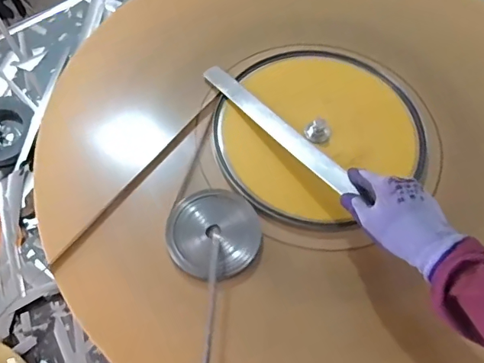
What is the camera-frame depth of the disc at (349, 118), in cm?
66.4
